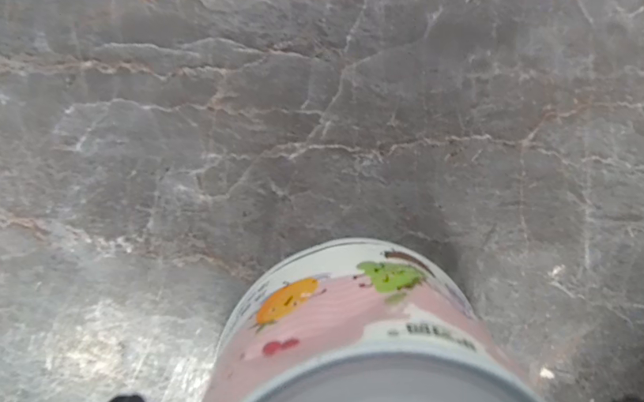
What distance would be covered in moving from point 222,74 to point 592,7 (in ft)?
0.329

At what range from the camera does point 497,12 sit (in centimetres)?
13.3

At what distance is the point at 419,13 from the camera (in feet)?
0.434

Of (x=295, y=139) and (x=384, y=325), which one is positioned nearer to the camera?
(x=384, y=325)

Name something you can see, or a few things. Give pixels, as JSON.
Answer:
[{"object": "pink can", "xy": [344, 327]}]

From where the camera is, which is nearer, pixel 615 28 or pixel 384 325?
pixel 384 325

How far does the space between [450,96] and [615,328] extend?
0.080 meters

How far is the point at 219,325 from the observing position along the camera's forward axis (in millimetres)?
147

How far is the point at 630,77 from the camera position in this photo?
0.137 metres

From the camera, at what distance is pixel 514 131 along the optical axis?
13.9cm

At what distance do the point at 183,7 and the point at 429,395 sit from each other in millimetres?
101

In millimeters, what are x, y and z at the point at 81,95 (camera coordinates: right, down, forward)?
(-58, -25, 135)

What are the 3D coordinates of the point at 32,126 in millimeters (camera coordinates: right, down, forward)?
(-70, -18, 136)

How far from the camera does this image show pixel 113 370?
149 millimetres

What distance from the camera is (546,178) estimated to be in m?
0.142

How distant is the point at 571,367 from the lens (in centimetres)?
15.3

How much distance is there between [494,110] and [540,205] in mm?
28
